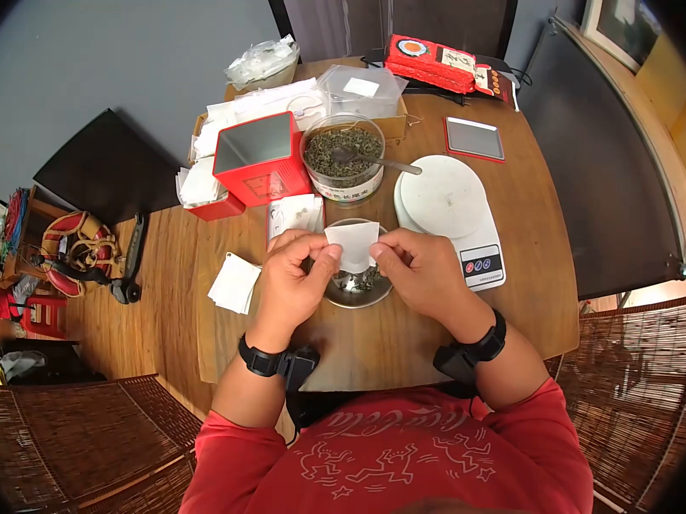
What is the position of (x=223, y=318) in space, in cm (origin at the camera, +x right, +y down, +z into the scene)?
(-19.4, 10.1, 39.1)

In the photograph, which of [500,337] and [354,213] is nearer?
[500,337]

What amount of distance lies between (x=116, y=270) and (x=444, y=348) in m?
1.859

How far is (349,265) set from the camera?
325 millimetres

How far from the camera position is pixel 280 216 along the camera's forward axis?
41.7 centimetres

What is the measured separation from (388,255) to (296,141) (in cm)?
20.5

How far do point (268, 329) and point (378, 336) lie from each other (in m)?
0.161

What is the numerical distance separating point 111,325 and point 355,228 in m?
1.733

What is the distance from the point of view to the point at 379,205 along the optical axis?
1.346 feet

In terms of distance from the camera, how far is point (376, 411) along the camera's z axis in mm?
392

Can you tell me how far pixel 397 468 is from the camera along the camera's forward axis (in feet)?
0.748

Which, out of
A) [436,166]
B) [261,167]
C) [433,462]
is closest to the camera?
[433,462]

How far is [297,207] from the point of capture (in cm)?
40.8

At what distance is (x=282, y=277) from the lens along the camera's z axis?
27.5 cm

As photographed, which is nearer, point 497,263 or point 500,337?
point 500,337

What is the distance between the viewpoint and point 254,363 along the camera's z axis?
0.288 m

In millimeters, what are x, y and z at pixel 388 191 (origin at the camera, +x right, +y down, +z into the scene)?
(74, -105, 411)

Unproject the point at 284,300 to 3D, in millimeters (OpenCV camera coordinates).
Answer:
(-62, 47, 278)

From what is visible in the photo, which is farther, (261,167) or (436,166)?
(436,166)

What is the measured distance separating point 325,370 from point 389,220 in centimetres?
24.7

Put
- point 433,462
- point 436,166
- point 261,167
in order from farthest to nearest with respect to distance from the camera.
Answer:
1. point 436,166
2. point 261,167
3. point 433,462

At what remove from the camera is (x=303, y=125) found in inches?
15.31

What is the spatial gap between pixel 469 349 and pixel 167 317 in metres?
1.402
